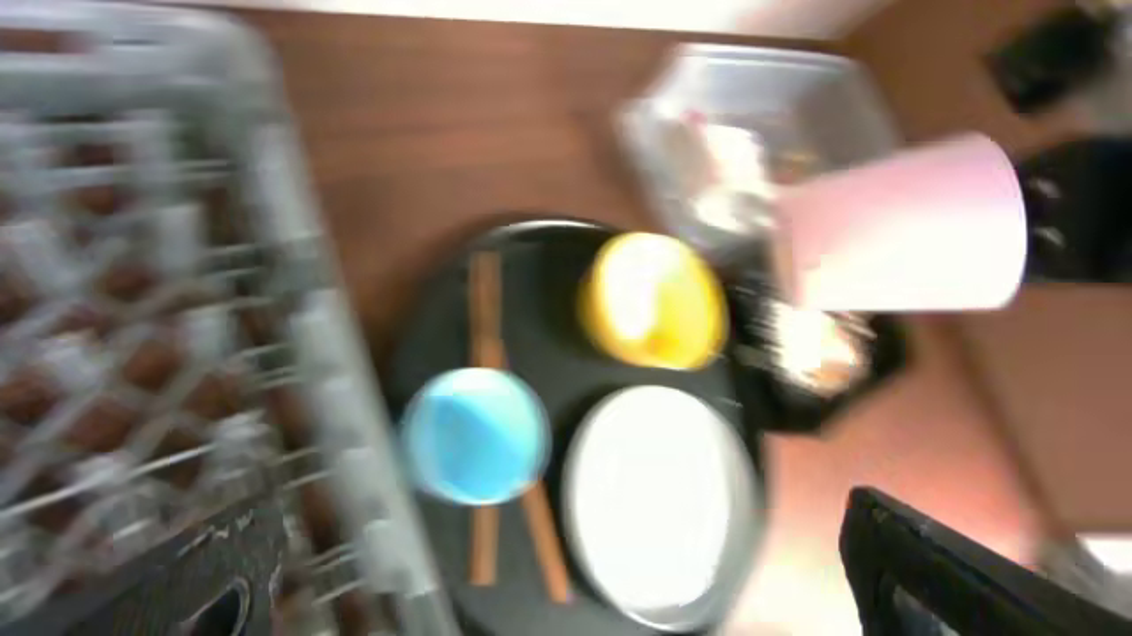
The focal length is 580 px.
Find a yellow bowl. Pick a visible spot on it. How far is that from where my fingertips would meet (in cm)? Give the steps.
Where the fingertips would meet: at (561, 521), depth: about 9.5 cm
Yellow bowl: at (655, 310), depth: about 53.5 cm
Forward = object depth - fingertip depth = 53.5 - 9.5 = 44.0 cm
Right of the fingertips: about 8.3 cm
Down from the fingertips: about -4.2 cm
Distance = sqrt(forward^2 + right^2 + down^2) = sqrt(44.0^2 + 8.3^2 + (-4.2)^2) = 45.0 cm
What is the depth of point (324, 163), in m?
0.422
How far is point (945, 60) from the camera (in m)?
0.746
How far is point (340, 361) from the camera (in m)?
0.293
